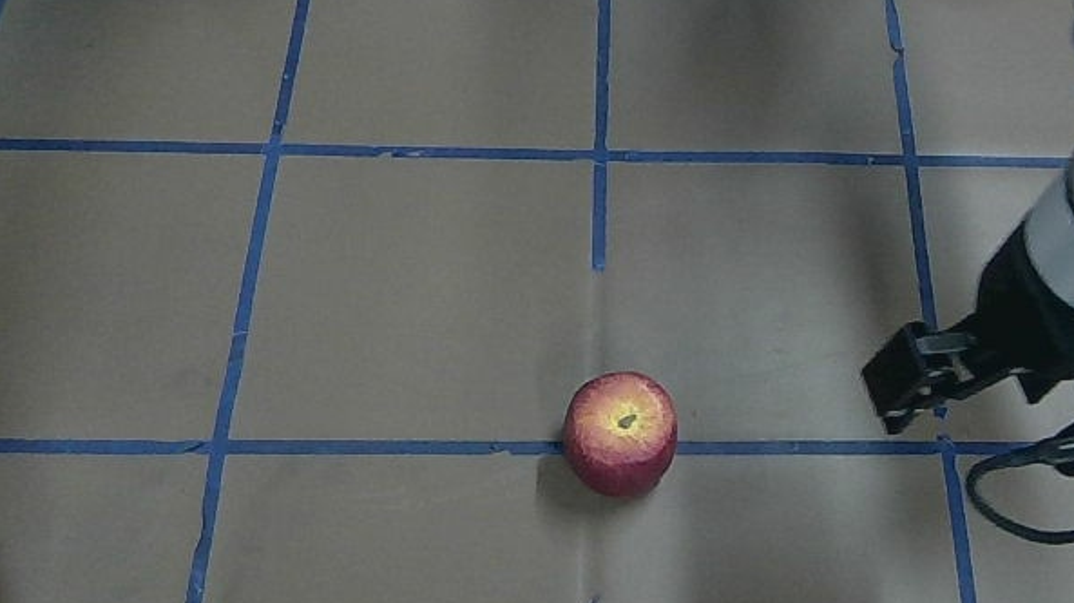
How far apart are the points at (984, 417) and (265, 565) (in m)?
0.487
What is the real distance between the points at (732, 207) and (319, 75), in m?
0.344
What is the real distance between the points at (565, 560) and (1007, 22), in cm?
57.1
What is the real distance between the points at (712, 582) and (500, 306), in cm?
24.8
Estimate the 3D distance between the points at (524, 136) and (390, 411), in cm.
24.3
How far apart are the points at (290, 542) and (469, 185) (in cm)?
28.9
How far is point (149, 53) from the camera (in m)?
0.996
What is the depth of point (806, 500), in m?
0.840
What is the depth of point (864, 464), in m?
0.855
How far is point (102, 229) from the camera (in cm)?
91.4
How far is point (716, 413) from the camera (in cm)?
86.6
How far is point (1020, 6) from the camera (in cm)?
106.5
